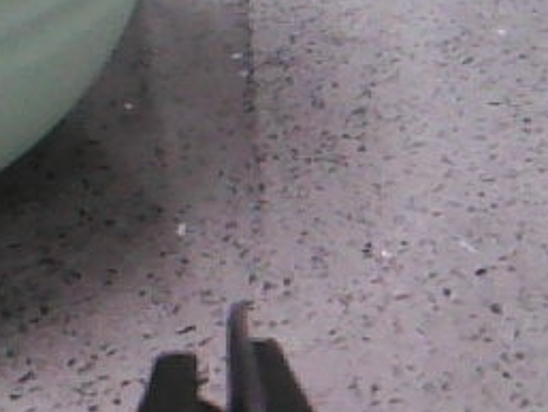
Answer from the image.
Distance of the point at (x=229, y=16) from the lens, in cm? 32.0
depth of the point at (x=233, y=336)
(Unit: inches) 6.0
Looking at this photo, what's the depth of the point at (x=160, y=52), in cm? 30.2
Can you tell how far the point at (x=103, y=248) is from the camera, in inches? 9.1
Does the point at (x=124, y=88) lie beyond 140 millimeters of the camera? yes
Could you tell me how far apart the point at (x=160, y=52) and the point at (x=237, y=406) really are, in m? 0.214
